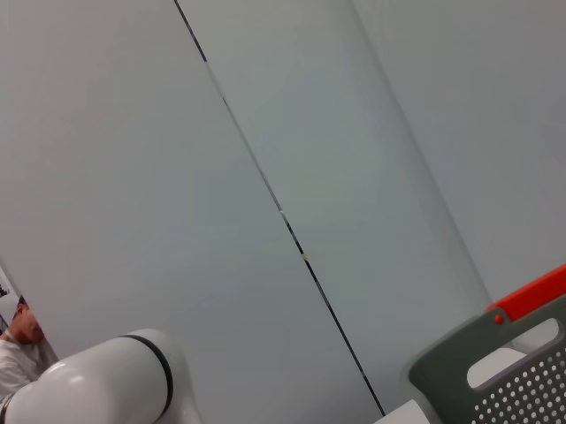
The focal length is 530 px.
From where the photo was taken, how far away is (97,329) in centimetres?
79.6

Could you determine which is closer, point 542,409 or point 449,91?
point 542,409

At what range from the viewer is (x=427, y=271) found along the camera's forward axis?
88.4cm

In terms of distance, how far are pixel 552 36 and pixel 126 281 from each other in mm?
673

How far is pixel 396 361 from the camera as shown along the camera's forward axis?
890 mm

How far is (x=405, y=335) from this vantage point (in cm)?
89.0

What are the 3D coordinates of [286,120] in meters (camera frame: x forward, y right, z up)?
(0.817, -0.002, 0.145)

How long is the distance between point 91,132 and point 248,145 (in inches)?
8.89

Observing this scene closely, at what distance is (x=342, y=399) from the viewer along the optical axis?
34.45 inches

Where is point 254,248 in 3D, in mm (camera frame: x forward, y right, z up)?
(824, -52, -52)

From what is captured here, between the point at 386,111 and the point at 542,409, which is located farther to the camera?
the point at 386,111

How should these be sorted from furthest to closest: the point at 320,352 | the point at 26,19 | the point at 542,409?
1. the point at 320,352
2. the point at 26,19
3. the point at 542,409

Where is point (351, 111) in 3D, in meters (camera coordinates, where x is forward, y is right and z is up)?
(0.833, 0.098, 0.161)

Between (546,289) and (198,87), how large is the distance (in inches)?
21.01

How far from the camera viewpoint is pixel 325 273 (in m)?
0.851

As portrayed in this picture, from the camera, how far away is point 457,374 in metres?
0.522

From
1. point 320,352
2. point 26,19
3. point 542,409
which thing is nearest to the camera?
point 542,409

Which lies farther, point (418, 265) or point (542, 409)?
point (418, 265)

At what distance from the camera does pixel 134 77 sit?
0.780 meters

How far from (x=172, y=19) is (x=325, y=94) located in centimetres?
24.8

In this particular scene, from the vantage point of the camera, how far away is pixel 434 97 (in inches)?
31.55

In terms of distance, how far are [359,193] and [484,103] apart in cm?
22.2

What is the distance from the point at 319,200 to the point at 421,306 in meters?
0.250
